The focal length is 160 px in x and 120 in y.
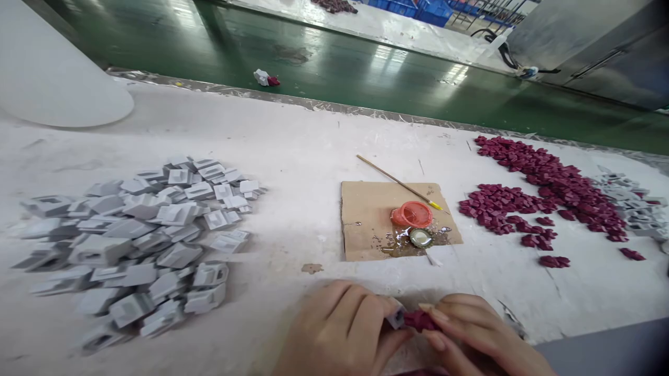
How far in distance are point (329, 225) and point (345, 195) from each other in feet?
0.165

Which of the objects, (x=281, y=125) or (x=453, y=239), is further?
(x=281, y=125)

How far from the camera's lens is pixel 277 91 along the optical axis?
0.287m

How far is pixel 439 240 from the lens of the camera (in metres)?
0.193

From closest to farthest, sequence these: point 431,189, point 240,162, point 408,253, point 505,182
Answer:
1. point 408,253
2. point 240,162
3. point 431,189
4. point 505,182

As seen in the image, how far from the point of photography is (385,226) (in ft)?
0.632

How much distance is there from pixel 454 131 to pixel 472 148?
0.057m

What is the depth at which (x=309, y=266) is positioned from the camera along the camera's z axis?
165 millimetres

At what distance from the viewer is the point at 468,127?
327 millimetres

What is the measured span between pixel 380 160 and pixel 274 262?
218mm

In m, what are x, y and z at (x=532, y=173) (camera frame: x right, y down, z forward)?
(0.372, -0.037, 0.283)

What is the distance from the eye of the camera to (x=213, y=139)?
0.214 meters

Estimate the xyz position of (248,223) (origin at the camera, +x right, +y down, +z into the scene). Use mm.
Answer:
(-89, 49, 176)

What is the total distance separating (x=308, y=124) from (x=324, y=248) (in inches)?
9.08

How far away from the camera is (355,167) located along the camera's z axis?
9.19 inches

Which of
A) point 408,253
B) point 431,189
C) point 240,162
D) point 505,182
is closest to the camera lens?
point 408,253

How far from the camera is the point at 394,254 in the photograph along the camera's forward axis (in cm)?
17.9

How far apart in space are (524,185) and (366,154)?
304 millimetres

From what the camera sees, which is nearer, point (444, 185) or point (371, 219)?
point (371, 219)

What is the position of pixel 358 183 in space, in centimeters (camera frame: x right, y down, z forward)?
(3.2, -0.7, 21.4)

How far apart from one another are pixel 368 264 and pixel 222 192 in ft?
0.593

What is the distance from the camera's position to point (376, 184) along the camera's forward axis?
218 mm

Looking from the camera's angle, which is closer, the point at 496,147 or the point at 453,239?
the point at 453,239
